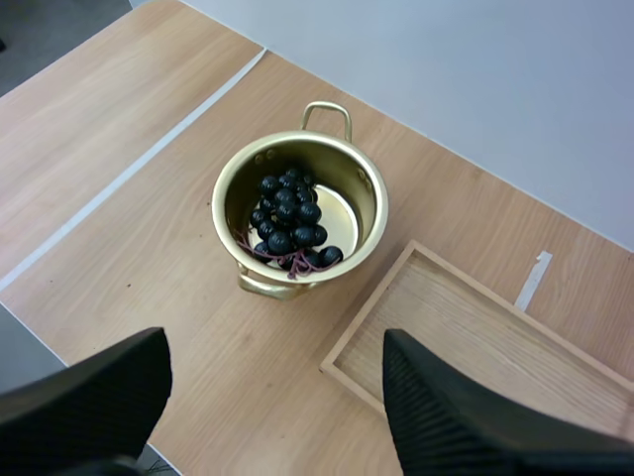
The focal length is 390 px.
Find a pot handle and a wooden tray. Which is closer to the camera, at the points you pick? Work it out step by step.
Pot handle: pixel (284, 293), depth ≈ 30.2 cm
Wooden tray: pixel (480, 334), depth ≈ 37.5 cm
Compare the depths: 30.2 < 37.5
Closer to the camera: pot handle
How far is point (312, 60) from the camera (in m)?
0.514
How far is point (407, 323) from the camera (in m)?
0.378
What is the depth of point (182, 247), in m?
0.415
